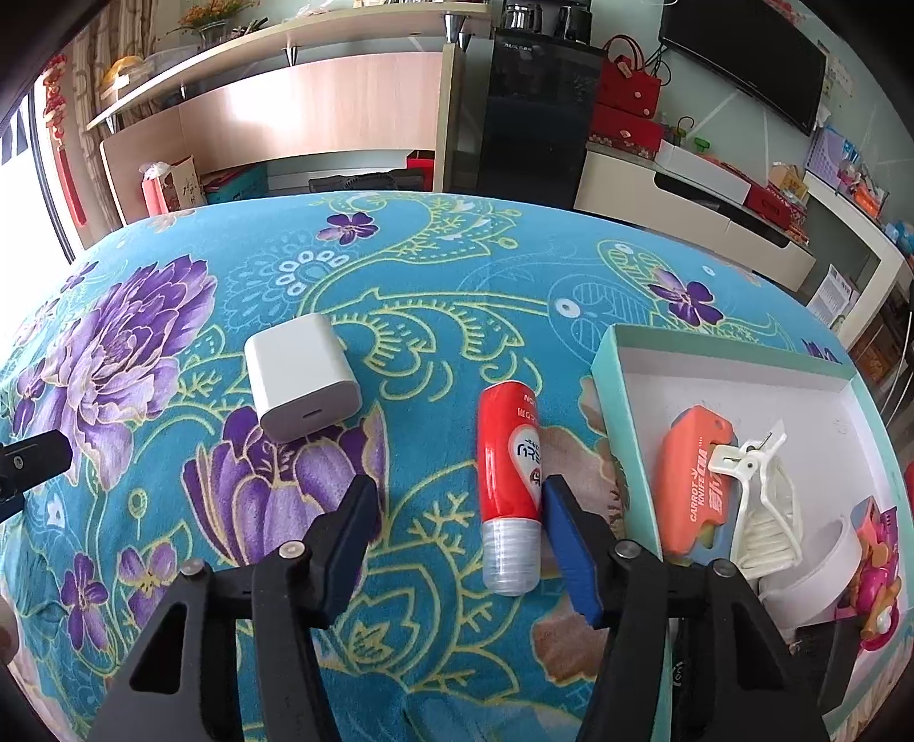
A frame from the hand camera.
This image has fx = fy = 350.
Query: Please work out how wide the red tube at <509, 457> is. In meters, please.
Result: About 0.021 m across.
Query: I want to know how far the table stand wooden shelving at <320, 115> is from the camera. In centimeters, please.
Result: Close to 90.5 cm.
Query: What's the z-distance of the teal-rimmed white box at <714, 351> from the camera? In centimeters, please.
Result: It's 15.1 cm away.
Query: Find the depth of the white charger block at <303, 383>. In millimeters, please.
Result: It's roughly 121 mm from the lens.
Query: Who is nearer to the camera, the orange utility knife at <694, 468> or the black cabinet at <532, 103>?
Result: The orange utility knife, by the look of it.
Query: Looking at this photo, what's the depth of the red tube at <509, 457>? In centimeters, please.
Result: That's 11.0 cm.
